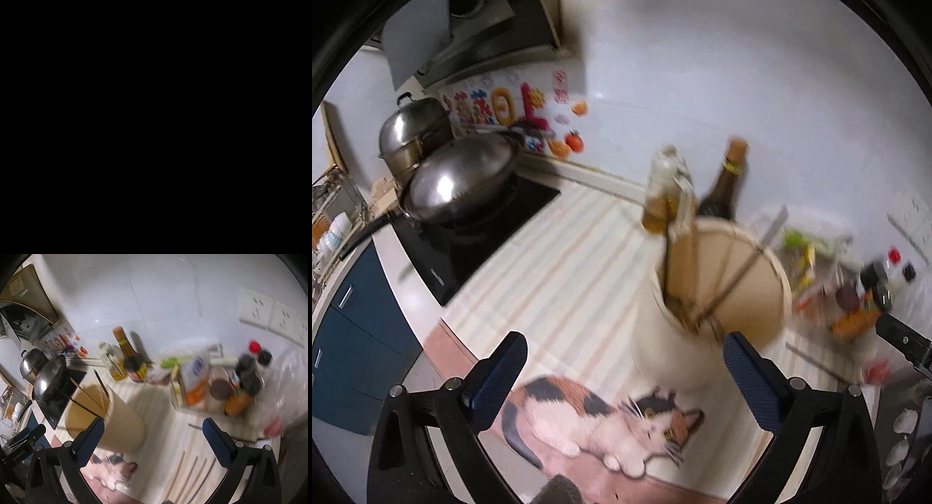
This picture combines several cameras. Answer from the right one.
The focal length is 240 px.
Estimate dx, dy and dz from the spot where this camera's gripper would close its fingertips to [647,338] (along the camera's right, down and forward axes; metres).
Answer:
(0.025, 0.044, 0.109)

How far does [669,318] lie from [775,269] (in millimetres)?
133

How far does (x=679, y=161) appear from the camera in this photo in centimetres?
38.1

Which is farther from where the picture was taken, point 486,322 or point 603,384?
point 486,322

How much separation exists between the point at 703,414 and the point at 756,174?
41.6 cm

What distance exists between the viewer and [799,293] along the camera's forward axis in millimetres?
324

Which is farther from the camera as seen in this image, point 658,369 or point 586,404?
point 586,404

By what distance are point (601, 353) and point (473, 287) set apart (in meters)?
0.292

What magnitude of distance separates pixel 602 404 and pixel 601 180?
0.497 m

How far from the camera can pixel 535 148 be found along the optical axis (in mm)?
617

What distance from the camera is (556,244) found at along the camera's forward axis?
1.581 ft

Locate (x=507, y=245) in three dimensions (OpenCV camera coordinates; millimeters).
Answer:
(-256, -37, 477)

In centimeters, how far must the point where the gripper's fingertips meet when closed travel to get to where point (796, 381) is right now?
9.4

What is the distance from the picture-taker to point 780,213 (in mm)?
382

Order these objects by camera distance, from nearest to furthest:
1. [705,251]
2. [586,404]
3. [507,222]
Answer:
1. [705,251]
2. [586,404]
3. [507,222]

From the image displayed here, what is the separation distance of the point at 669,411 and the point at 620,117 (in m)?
0.541

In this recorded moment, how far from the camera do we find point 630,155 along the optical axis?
1.603ft

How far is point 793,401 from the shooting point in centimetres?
5.3

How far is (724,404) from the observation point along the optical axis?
0.302 metres

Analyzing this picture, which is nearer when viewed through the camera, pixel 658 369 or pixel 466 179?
pixel 658 369

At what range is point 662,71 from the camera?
0.310 m

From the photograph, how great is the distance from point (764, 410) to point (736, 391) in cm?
32.4

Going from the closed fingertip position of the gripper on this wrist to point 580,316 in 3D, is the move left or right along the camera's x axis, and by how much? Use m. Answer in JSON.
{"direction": "left", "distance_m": 0.073}

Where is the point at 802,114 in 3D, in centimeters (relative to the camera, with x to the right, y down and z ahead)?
(27.9, -23.3, 23.8)

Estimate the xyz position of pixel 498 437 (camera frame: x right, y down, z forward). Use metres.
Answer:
(-0.193, 0.269, 0.257)

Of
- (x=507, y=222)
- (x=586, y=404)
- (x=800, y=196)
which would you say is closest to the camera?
(x=586, y=404)

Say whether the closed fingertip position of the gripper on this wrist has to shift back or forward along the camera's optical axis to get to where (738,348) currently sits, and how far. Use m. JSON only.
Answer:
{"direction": "back", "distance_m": 0.042}
